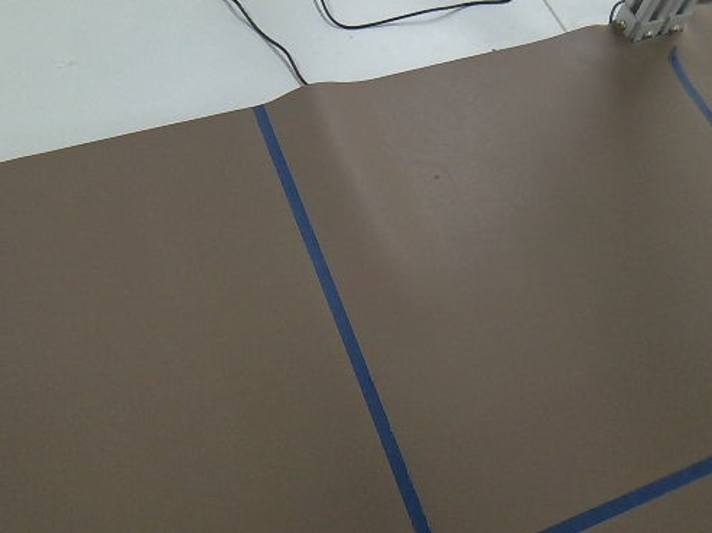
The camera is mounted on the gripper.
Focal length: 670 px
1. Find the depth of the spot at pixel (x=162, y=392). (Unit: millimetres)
461 millimeters
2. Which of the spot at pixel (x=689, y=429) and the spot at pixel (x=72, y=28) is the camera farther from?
the spot at pixel (x=72, y=28)
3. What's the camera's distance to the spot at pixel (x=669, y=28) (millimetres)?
645 millimeters
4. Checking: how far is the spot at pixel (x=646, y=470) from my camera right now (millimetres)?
458 millimeters
